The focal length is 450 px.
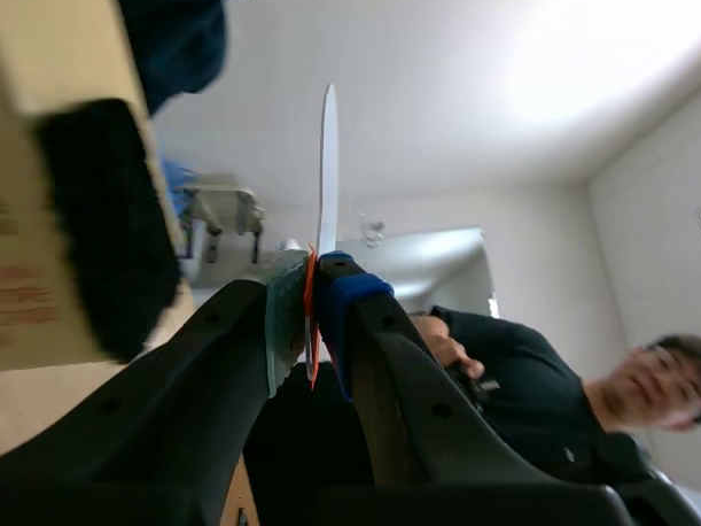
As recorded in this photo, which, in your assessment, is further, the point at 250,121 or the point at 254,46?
the point at 250,121

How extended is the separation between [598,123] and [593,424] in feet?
5.05

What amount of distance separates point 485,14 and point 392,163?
95.6 cm

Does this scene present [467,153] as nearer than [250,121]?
No

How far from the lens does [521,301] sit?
2.57m

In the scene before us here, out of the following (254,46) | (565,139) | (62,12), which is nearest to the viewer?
(62,12)

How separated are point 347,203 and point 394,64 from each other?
1233 millimetres

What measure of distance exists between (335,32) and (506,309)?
1829 millimetres

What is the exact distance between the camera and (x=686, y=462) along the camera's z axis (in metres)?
2.13

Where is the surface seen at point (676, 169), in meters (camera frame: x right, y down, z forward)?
(1.405, -0.404, 1.889)

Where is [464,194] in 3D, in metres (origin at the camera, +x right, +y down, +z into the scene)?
(0.673, -0.406, 2.650)

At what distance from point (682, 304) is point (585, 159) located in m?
0.83

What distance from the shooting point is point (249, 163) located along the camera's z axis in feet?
6.79

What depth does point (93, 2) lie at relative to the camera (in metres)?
0.19

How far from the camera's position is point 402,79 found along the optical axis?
156.7 centimetres

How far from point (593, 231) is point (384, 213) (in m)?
1.22

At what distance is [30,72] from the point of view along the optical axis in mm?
141

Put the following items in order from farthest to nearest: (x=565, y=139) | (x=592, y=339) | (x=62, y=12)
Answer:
(x=592, y=339) → (x=565, y=139) → (x=62, y=12)

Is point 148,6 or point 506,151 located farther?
point 506,151

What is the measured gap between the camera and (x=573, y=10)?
1291 millimetres

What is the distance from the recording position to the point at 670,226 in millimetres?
1986

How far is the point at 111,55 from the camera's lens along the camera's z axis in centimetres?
19.7

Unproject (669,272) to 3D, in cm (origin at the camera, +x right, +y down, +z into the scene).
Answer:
(148.3, 4.5, 204.5)
